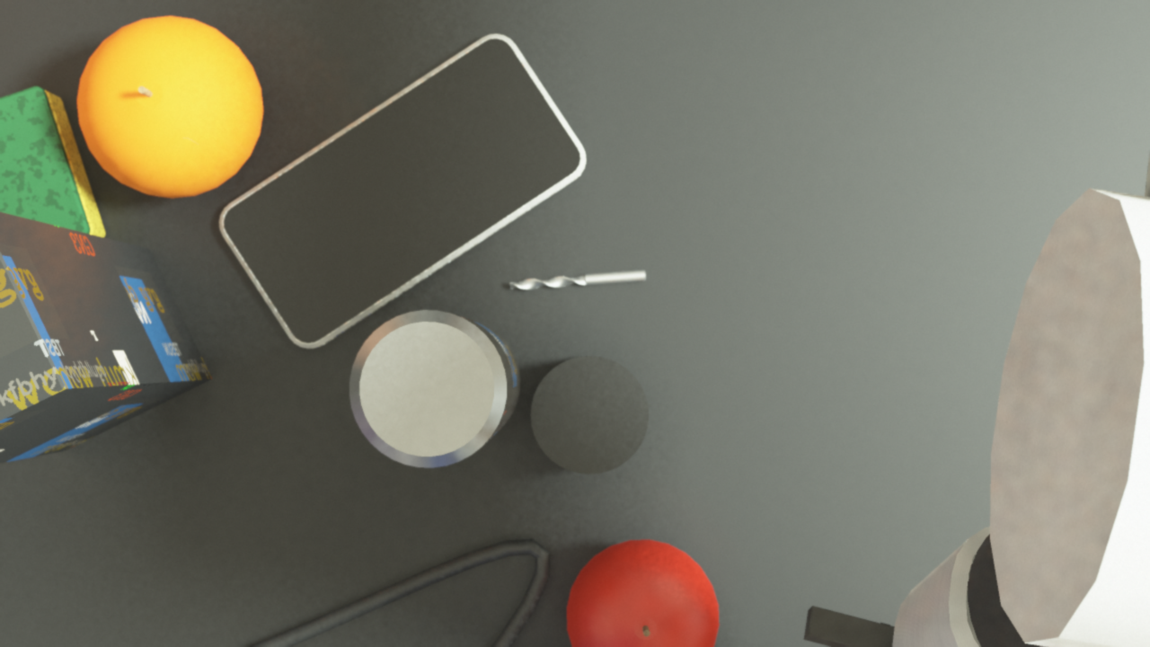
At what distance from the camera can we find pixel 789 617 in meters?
0.66

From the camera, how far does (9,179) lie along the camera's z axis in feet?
2.09

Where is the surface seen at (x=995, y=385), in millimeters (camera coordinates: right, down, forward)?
(176, 26, 661)

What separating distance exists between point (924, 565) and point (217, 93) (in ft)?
1.13

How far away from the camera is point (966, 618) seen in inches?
17.52

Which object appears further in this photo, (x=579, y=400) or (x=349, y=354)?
(x=349, y=354)

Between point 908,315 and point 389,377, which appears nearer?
point 389,377

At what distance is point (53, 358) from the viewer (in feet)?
1.55

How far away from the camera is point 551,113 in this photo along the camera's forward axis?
655mm

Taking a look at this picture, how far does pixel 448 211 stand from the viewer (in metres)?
0.66

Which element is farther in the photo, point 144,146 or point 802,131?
point 802,131

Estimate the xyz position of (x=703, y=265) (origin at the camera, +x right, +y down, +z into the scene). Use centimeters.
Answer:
(5.4, -2.4, 66.2)

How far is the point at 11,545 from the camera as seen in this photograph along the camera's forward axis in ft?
2.17

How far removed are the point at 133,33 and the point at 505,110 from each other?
0.15 meters

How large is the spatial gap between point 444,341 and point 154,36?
182 mm

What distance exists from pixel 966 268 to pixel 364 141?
10.10 inches

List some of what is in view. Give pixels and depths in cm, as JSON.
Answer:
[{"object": "can", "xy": [433, 387], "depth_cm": 52.7}, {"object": "phone", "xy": [402, 191], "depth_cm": 65.5}]

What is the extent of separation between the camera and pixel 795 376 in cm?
66.1
